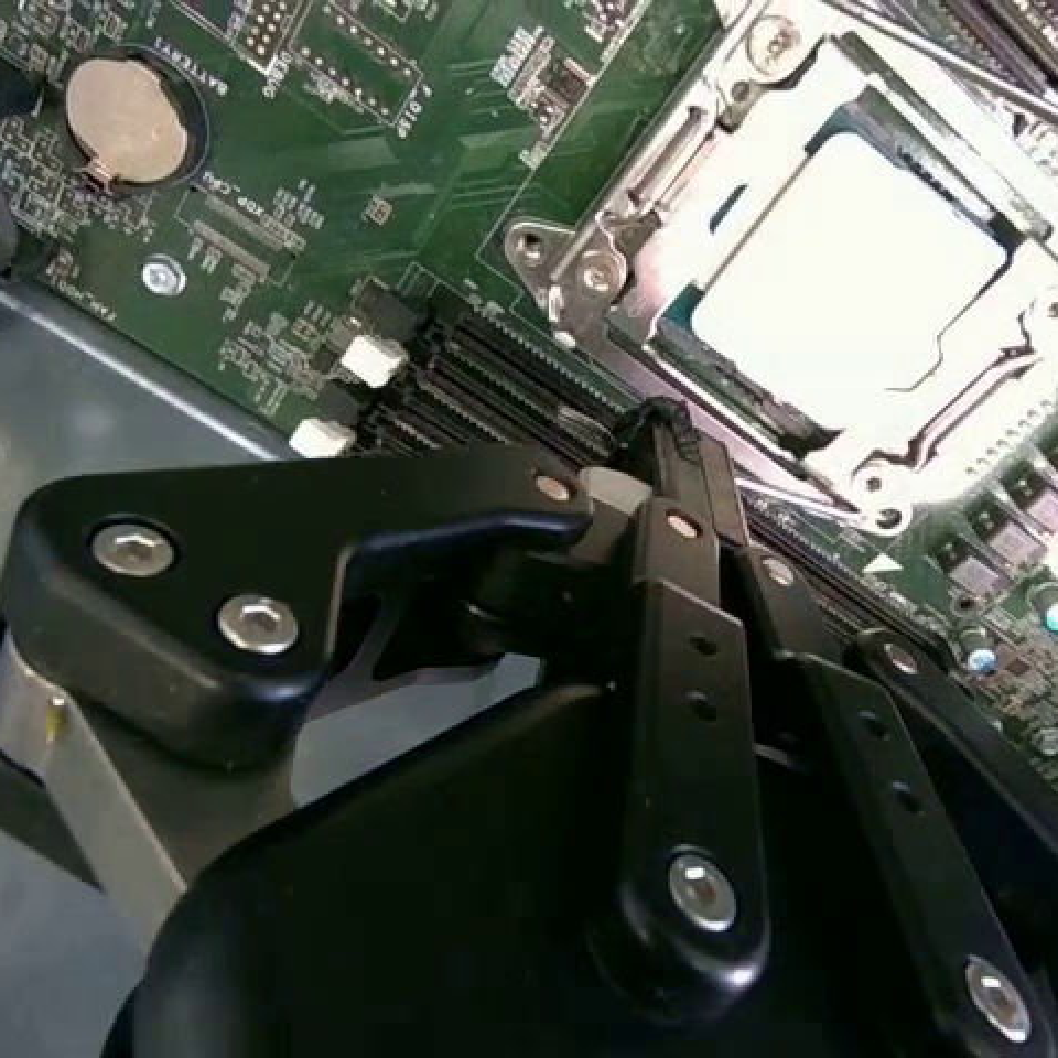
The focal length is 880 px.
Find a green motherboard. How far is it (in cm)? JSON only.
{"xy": [322, 157], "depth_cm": 15.4}
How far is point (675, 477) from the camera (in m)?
0.14
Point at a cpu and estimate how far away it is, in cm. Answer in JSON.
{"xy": [849, 276], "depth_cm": 15.4}
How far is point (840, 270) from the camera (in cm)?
15.4
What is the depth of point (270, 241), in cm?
16.2
